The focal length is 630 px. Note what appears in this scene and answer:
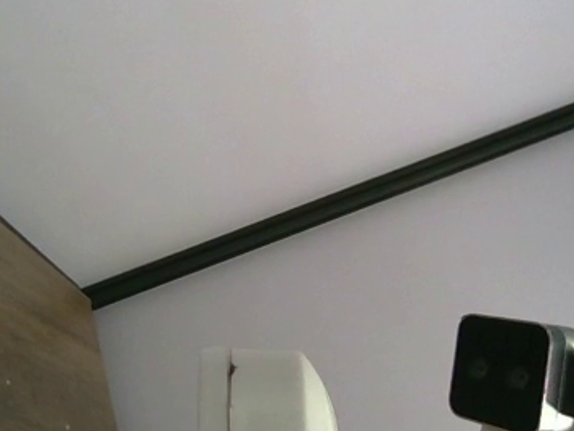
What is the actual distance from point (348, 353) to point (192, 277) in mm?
267

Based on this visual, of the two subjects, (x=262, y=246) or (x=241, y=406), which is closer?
(x=241, y=406)

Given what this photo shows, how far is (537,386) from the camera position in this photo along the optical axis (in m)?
0.23

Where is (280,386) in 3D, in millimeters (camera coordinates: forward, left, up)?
(80, 1, -22)

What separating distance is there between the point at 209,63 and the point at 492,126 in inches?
19.34

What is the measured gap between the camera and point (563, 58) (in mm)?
895

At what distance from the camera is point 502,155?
1001mm

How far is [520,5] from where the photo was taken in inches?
30.48

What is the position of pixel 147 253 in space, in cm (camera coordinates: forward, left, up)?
(92.9, 20.8, -5.7)

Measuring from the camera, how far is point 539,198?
95.3cm

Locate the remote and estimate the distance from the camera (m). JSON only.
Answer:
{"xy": [267, 430], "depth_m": 0.076}

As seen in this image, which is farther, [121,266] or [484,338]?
[121,266]

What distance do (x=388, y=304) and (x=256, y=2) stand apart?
1.518ft

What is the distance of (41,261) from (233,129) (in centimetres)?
29.1

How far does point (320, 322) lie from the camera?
35.34 inches

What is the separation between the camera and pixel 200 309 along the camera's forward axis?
0.93m

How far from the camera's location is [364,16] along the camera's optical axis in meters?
0.70

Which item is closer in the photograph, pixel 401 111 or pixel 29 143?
pixel 29 143
